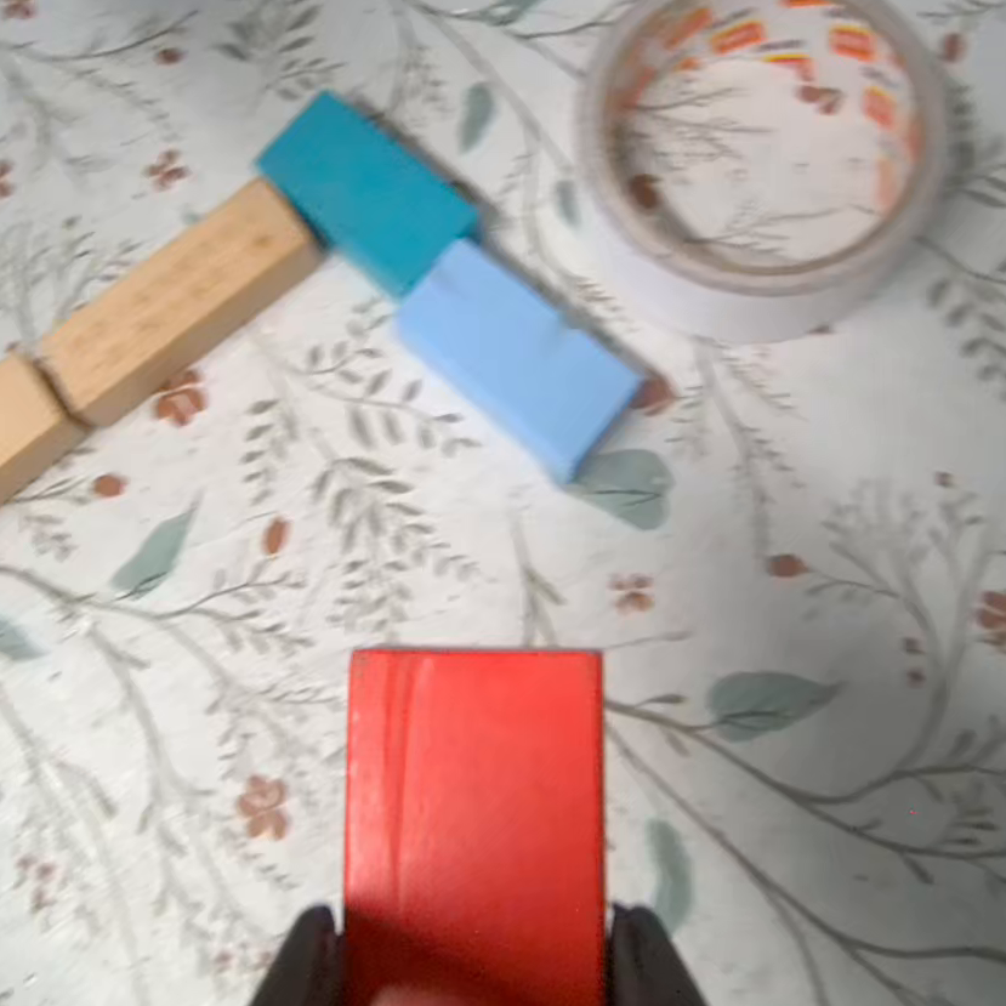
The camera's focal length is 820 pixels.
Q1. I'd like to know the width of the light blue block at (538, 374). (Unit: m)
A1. Close to 0.031m.

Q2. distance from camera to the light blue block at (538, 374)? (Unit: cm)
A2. About 20.6cm.

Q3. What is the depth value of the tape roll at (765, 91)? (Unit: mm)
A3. That's 237mm.

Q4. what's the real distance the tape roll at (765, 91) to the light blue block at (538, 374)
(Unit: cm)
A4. ~11.0cm

